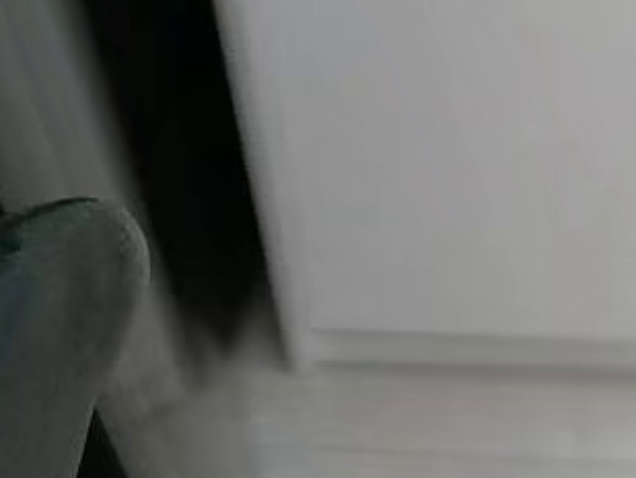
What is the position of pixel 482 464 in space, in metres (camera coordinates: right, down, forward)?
(0.178, 0.242, 0.901)

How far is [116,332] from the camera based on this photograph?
0.100 m

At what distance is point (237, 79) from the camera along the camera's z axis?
0.742 metres

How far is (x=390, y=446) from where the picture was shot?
3.100 feet

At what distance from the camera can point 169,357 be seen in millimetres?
841

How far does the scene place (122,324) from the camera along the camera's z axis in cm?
10.2

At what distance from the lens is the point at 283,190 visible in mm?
814

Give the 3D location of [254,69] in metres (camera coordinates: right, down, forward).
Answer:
(-0.056, -0.151, 0.739)

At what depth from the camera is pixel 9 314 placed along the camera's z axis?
7.5cm

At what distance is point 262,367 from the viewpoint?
986mm

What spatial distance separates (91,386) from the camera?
91 millimetres
